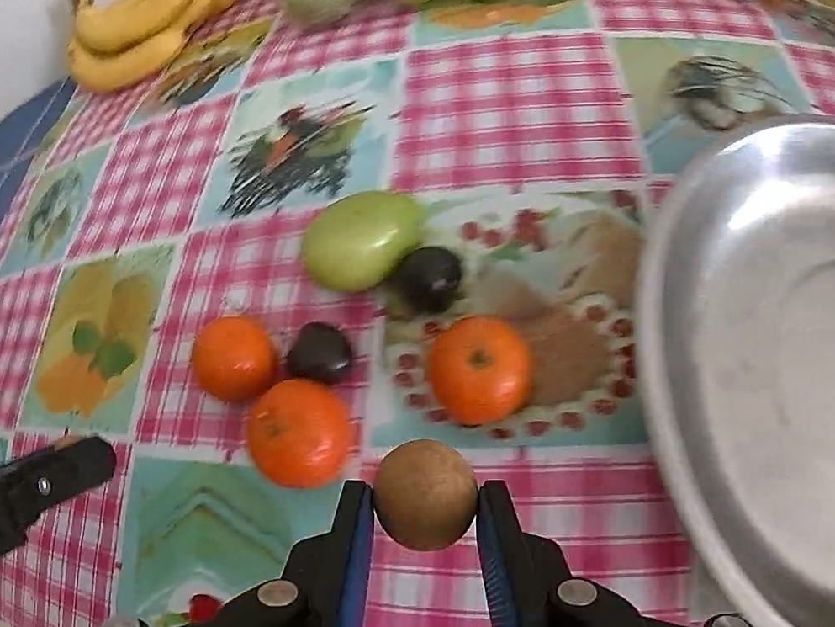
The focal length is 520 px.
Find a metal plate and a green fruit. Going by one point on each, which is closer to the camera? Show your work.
Metal plate: at (825, 289), depth ~ 17.2 cm
Green fruit: at (358, 239), depth ~ 20.0 cm
Depths: 17.2 < 20.0
Closer to the camera: metal plate
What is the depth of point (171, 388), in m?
0.24
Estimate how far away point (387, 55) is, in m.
0.29
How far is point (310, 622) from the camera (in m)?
0.07
